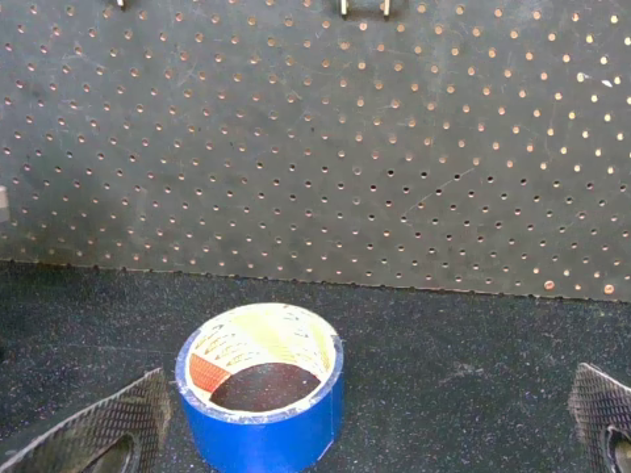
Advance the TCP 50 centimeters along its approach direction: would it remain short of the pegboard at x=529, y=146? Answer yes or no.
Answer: no
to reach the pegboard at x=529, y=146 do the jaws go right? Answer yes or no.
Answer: yes
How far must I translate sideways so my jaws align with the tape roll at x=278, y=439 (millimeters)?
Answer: left by 48 millimeters
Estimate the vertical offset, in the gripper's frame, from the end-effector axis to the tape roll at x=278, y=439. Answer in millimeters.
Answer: down by 115 millimeters
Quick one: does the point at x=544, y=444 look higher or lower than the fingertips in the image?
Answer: lower
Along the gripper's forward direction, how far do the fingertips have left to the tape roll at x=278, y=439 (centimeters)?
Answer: around 6.8 centimeters
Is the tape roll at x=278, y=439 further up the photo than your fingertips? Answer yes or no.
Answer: no
